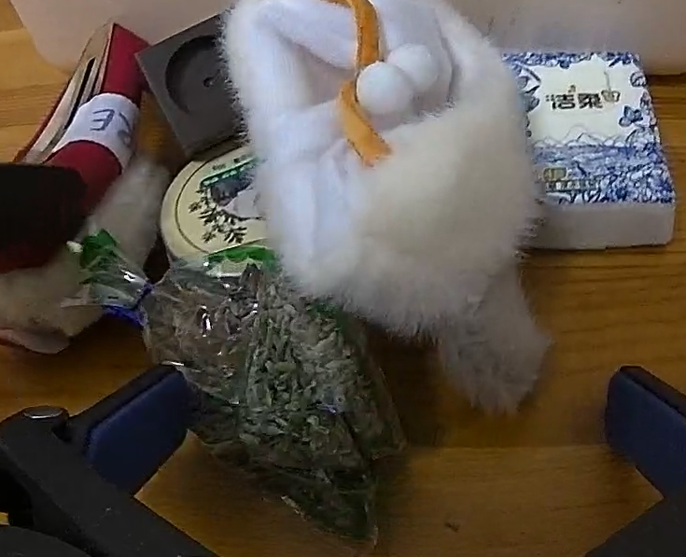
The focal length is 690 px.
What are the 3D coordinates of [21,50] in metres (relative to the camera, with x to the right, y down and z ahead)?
(-0.156, -0.104, 0.295)

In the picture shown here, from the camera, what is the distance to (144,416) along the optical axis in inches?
4.43

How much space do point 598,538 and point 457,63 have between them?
0.113 m

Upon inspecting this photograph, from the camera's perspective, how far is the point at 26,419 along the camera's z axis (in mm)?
91

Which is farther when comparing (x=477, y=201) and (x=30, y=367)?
(x=30, y=367)

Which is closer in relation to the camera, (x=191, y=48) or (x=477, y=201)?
(x=477, y=201)

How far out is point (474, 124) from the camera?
137mm

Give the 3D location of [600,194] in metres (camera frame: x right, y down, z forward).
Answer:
(0.064, -0.020, 0.165)

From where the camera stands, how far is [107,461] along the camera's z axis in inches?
3.96

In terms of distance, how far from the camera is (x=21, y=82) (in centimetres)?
27.9

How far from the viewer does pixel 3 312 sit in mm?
170

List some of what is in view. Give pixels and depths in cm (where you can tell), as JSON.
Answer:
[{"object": "blue-patterned tissue pack", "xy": [599, 146], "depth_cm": 17.4}, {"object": "orange cord", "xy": [362, 126]}]

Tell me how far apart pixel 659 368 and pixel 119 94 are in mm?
167

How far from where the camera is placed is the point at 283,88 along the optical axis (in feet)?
0.499

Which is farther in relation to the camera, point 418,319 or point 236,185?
point 236,185

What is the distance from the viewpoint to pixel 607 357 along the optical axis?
6.41 inches

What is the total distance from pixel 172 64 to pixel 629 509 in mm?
164

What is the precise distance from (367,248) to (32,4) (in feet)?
0.591
